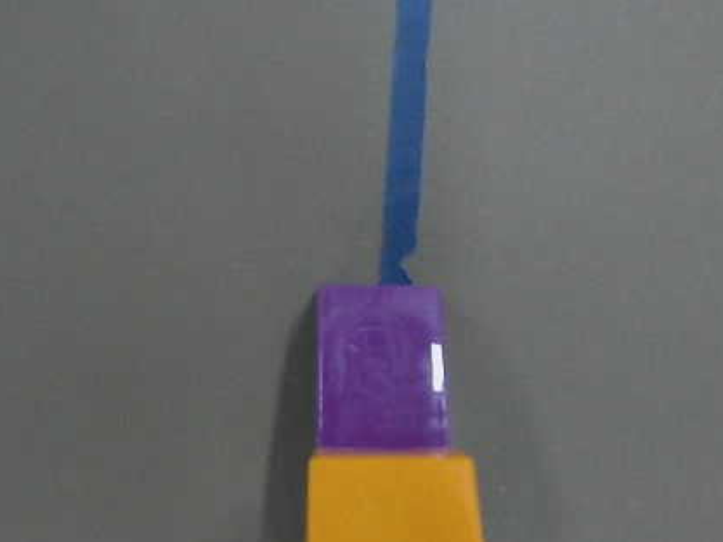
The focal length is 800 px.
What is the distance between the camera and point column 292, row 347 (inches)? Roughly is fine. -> It's roughly 9 inches from the lens.
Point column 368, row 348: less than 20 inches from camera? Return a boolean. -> True
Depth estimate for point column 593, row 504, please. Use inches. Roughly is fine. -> 9 inches or so.
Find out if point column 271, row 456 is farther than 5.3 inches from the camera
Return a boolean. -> True
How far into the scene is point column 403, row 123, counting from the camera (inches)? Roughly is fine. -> It's about 9 inches away.
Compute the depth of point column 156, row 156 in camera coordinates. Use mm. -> The camera is 219 millimetres from point column 156, row 156.
